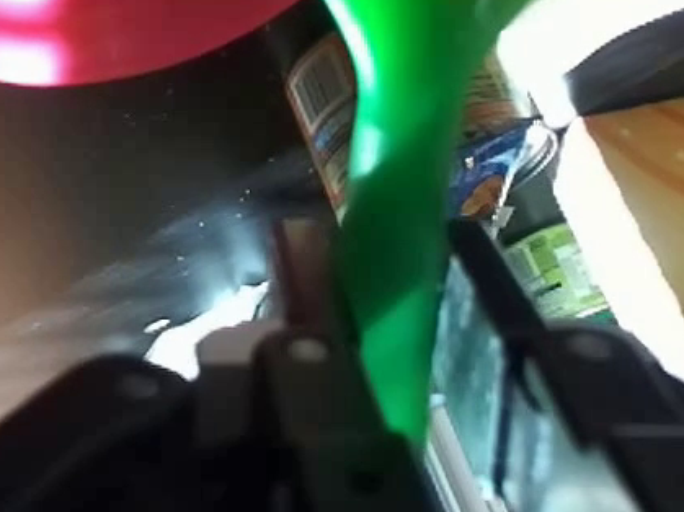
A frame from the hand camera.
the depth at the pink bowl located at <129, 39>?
325mm
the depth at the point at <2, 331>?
611mm
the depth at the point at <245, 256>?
638mm
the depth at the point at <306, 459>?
102mm
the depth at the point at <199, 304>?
682mm
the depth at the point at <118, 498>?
114mm
